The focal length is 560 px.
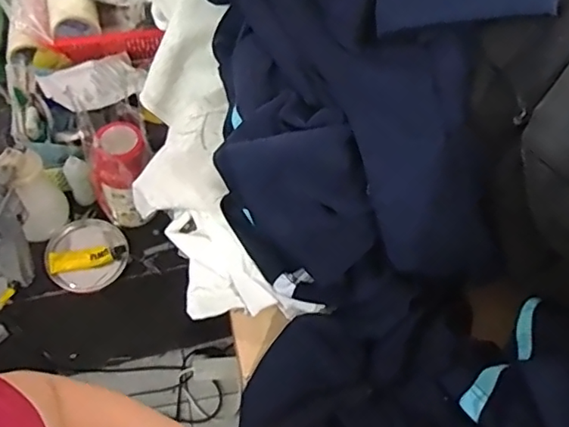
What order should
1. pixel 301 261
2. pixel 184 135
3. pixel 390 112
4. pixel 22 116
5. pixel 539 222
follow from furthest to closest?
pixel 22 116 > pixel 184 135 > pixel 301 261 > pixel 390 112 > pixel 539 222

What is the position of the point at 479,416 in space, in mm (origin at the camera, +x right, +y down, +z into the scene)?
(168, 176, 492)

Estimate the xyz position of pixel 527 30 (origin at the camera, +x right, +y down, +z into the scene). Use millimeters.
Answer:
(207, -156, 486)

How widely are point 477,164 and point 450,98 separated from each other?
6.7cm

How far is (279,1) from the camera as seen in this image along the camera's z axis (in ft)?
1.92

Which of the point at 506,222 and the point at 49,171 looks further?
the point at 49,171

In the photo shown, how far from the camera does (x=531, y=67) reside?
1.559 ft

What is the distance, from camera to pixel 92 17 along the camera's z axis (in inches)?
42.95

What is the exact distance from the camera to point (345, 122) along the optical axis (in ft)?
1.71

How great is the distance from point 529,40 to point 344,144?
0.18 m

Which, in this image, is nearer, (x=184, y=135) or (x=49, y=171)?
(x=184, y=135)

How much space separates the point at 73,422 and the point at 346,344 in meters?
0.28

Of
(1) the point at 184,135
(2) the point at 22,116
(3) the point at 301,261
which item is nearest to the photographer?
(3) the point at 301,261

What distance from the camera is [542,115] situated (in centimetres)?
44.9

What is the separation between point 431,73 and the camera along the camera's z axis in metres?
0.52

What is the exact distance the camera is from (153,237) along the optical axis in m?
1.03

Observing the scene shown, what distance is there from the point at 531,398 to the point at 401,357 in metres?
0.12

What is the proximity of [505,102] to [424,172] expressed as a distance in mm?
95

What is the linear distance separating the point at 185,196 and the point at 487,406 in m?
0.37

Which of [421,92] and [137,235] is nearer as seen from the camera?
[421,92]

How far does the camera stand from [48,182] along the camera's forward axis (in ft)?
3.16

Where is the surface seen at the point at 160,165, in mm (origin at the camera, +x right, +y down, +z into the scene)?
(-145, -56, 656)

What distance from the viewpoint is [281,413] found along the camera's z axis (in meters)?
0.55
